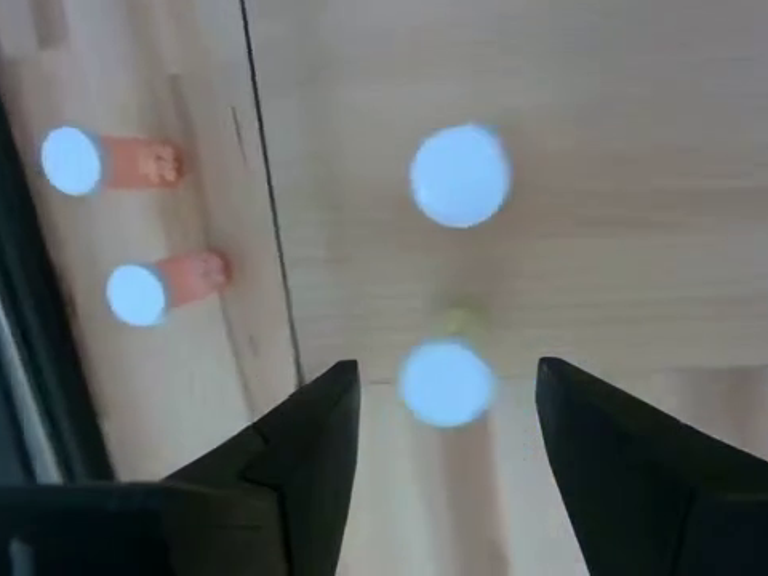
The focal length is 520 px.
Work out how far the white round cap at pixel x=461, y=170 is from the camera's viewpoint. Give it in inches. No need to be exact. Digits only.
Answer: 5
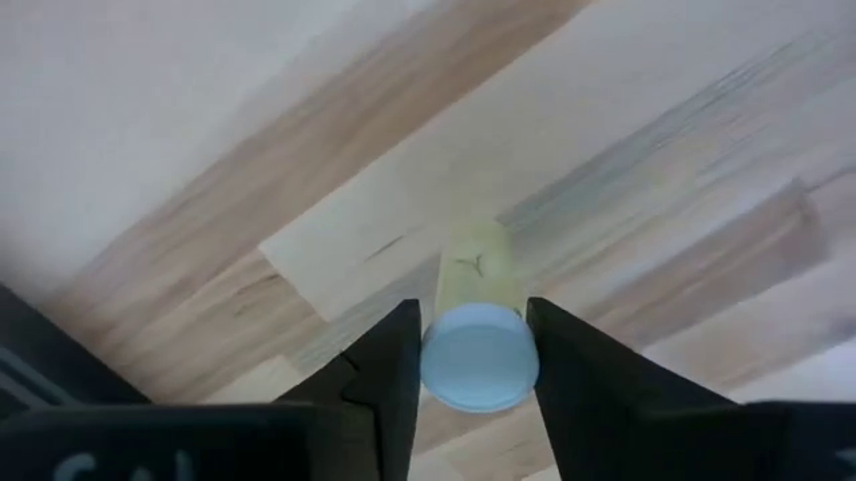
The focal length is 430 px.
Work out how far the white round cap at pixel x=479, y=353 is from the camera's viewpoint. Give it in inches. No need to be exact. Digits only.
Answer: 3
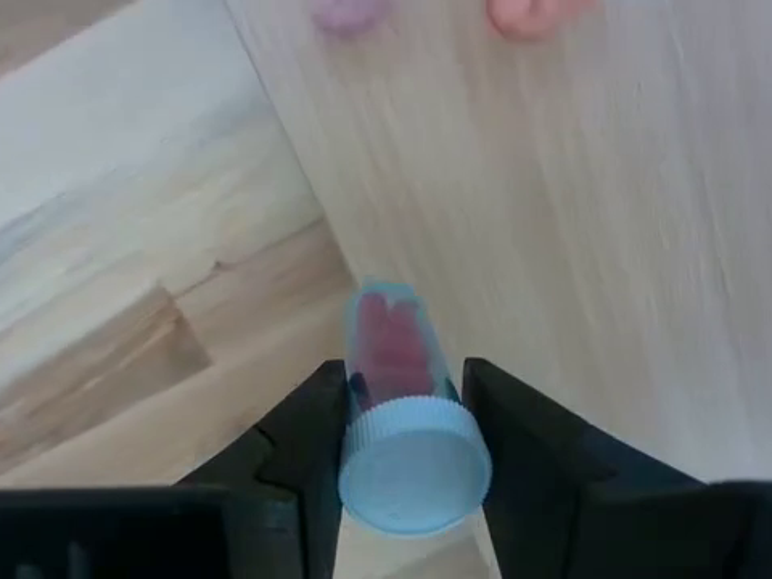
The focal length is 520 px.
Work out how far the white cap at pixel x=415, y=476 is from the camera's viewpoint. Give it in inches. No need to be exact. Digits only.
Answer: 3
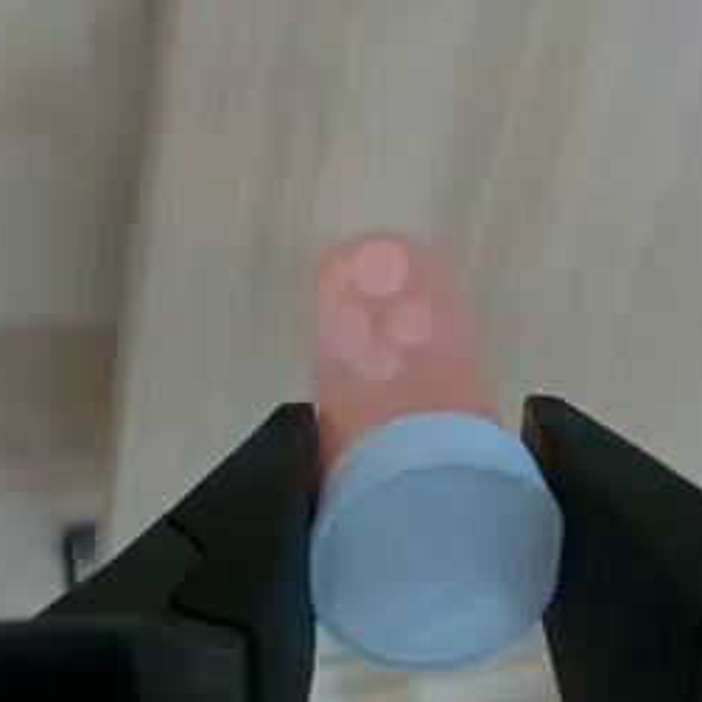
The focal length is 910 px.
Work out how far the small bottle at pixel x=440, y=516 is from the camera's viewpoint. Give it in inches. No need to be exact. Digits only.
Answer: 3
